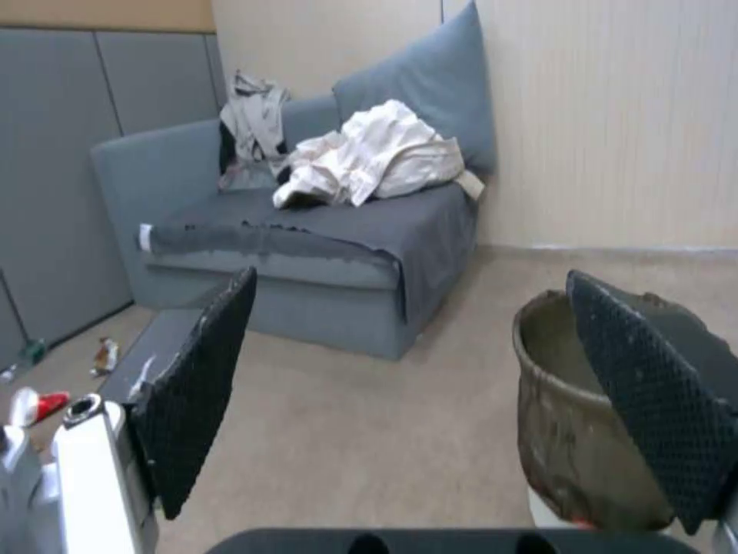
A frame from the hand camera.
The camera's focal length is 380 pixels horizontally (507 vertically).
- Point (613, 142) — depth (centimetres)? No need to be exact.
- About 129 cm
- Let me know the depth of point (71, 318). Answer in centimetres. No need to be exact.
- About 152 cm
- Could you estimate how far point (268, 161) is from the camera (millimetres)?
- About 1800 mm
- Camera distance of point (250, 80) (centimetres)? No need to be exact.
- About 187 cm
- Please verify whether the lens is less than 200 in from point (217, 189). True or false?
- True
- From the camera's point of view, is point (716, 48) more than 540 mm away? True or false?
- True
